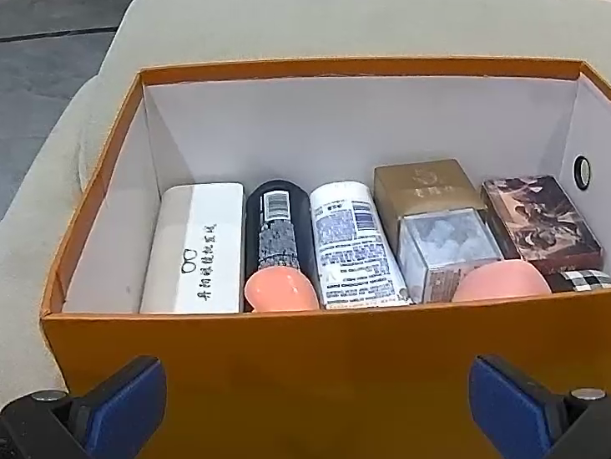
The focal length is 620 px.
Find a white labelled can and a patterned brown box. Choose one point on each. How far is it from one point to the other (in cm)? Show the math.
White labelled can: pixel (355, 244), depth ~ 39.4 cm
Patterned brown box: pixel (543, 223), depth ~ 40.3 cm
Difference across the image ~ 12.9 cm
Depth difference = 40.3 - 39.4 = 0.9 cm
Distance = sqrt(difference across the image**2 + depth difference**2) = sqrt(12.9**2 + 0.9**2) = 12.9 cm
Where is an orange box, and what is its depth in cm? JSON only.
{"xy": [355, 395], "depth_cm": 24.4}
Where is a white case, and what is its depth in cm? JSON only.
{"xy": [197, 248], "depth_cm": 38.4}
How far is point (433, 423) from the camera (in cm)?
26.1
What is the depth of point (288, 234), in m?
0.389
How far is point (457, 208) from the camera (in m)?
0.382
